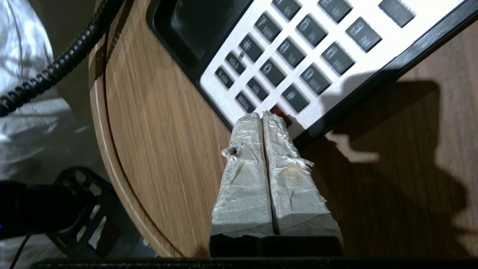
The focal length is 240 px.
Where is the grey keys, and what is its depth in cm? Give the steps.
Location: (291, 57)
Opposite edges: (281, 43), (299, 62)
Span in the image = √((299 − 281)² + (62 − 43)²) = 26 px
Physical span ≈ 1.4 cm
Distance = focal length × physical span ÷ span in the image = 240 × 1.4 ÷ 26 = 12.9 cm
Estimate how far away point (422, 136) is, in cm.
13.7
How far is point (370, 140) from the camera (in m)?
0.15
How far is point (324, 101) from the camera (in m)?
0.12
